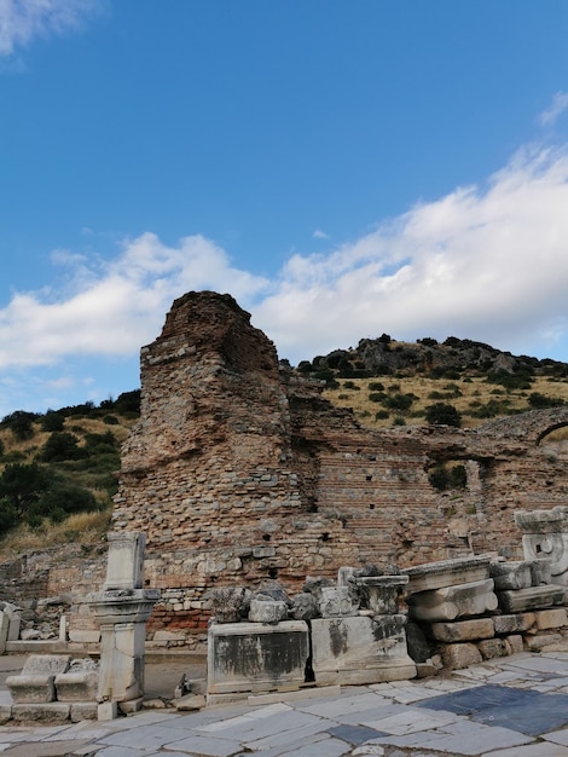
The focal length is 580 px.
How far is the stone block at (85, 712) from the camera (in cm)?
575.8
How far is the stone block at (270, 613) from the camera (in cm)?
587.5
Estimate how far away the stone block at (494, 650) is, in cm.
628.1
